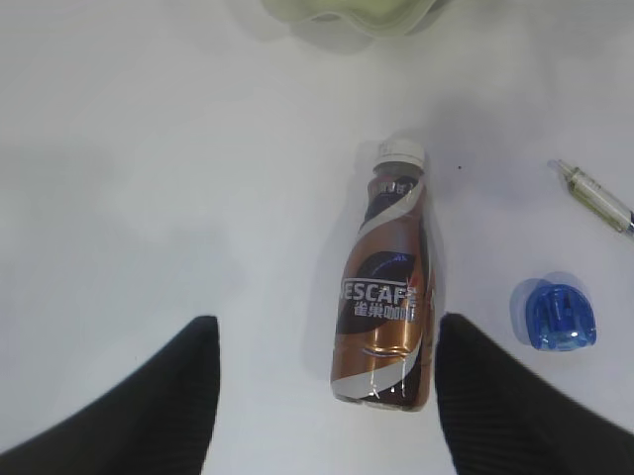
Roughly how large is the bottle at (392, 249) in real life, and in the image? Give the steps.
Actual span ≈ 16.2 cm
Edge pixels: (377, 406), (404, 140)
Apparent span = √((404 - 377)² + (406 - 140)²) = 267 px
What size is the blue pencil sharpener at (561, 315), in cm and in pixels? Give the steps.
Actual span ≈ 4.0 cm
Edge pixels: (561, 284), (561, 350)
Apparent span = 350 - 284 = 66 px
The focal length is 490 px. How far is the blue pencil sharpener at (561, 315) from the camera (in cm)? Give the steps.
Distance = focal length × actual span / apparent span = 490 × 4.0 / 66 = 29.7 cm
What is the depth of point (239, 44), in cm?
37.9
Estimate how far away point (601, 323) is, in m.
0.309
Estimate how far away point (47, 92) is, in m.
0.394
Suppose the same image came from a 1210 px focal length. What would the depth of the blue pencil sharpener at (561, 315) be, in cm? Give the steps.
Distance = focal length × actual span / apparent span = 1210 × 4.0 / 66 = 73.3 cm
